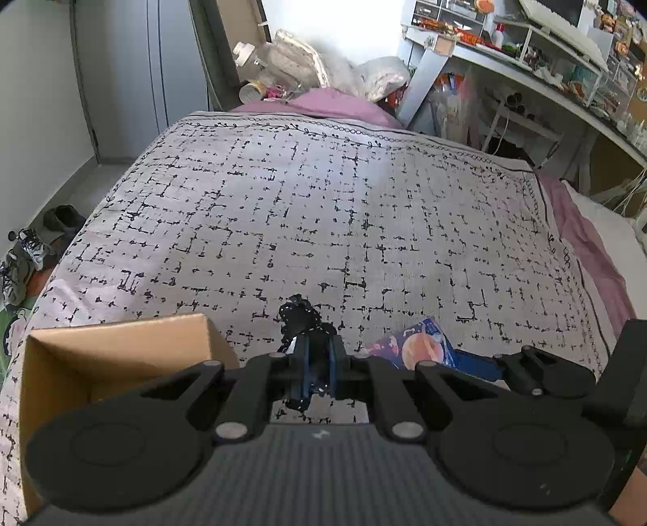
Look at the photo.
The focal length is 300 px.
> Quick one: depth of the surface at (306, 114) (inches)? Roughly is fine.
About 23 in.
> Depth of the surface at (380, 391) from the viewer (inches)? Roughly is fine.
The surface at (380, 391) sits about 3 in away.
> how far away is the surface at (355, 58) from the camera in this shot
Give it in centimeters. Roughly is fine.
Approximately 84 cm.
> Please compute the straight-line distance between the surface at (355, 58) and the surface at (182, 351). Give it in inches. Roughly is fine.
Estimated: 41 in.
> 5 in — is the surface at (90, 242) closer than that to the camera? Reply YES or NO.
NO
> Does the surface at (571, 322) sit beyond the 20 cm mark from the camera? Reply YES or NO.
YES
